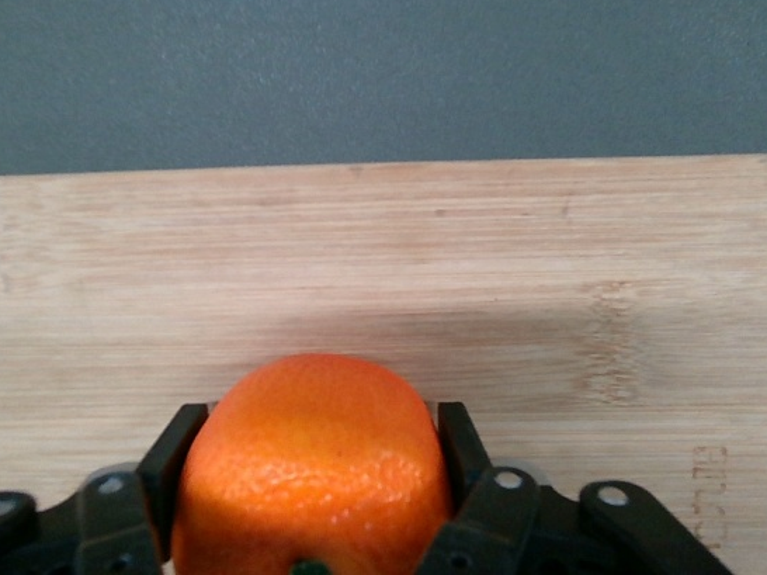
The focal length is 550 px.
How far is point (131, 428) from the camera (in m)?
0.16
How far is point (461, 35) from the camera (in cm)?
16.3
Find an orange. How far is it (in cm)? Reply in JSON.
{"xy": [313, 463], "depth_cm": 10.9}
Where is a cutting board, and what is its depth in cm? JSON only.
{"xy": [606, 307], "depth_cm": 15.5}
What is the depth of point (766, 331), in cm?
15.4
